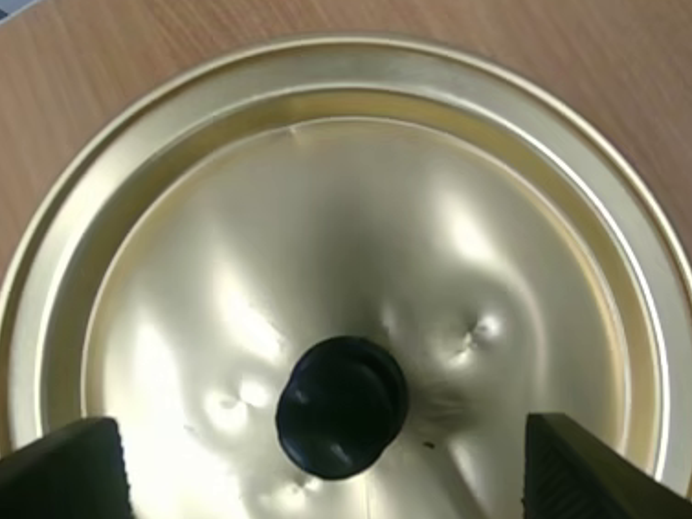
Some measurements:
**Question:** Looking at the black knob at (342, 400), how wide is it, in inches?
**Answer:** 1.0 in.

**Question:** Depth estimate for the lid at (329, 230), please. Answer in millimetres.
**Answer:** 179 mm.

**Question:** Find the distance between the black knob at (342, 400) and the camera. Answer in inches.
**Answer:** 6.1 in.

